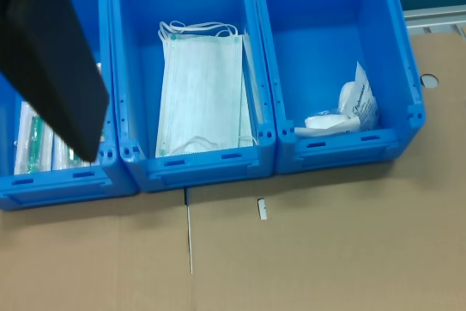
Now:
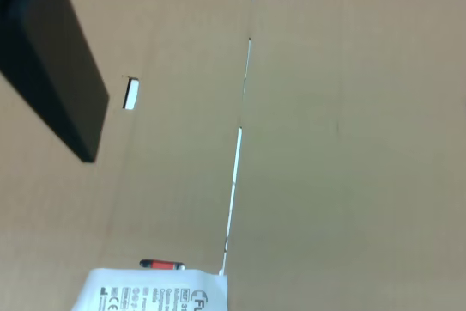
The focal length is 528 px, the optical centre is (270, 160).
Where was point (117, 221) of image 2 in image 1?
out of view
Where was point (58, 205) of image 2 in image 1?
out of view
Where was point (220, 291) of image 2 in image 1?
out of view
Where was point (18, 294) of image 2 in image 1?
out of view
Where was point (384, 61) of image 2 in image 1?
[305, 300]
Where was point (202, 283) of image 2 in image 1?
out of view
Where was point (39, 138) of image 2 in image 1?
out of view
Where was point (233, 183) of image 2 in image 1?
out of view
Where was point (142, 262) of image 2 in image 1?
out of view
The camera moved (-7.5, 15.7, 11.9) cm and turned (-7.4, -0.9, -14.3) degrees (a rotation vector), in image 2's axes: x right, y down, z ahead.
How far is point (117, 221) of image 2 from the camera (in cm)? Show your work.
In image 1: out of view, so can't triangulate
Depth by eye ≈ 34.0 cm
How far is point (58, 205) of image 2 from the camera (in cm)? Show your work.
In image 1: out of view, so can't triangulate
Depth by eye ≈ 34.1 cm
